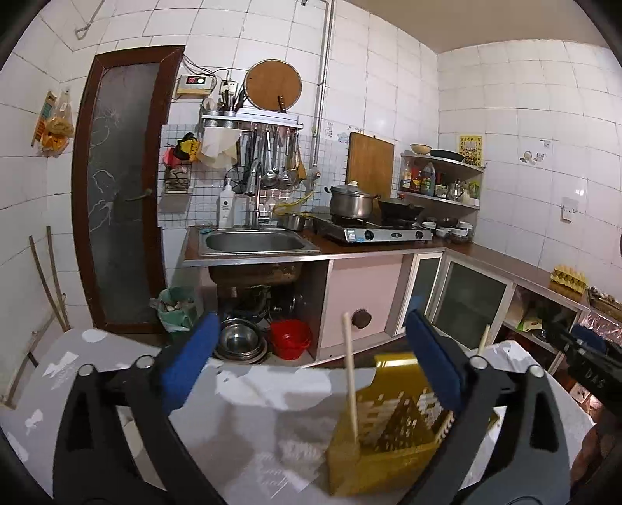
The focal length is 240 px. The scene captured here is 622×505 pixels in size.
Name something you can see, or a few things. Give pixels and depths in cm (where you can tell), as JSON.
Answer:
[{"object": "tabletop", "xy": [241, 435], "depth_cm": 22.8}, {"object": "yellow slotted holder", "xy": [389, 447]}]

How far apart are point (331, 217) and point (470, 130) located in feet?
5.33

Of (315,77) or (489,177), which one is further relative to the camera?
(489,177)

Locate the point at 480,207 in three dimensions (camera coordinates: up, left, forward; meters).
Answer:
(0.339, -1.449, 1.665)

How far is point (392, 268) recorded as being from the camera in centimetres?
134.8

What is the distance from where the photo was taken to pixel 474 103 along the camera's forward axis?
1512 millimetres

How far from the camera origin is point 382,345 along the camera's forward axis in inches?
57.81

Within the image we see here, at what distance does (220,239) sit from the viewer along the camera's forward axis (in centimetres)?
110.3

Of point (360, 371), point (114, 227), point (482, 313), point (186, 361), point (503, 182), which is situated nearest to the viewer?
point (186, 361)

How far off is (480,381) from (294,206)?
58.29 inches

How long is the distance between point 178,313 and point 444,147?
2505 mm

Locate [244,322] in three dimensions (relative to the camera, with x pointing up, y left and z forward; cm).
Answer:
(-39.9, 35.2, 119.5)

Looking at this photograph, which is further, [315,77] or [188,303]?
[315,77]

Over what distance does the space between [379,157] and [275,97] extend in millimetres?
893

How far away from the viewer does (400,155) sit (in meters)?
1.82

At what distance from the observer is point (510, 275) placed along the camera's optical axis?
1014 millimetres

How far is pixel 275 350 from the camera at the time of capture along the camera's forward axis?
46.99 inches

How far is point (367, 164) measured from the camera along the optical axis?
1.66 meters
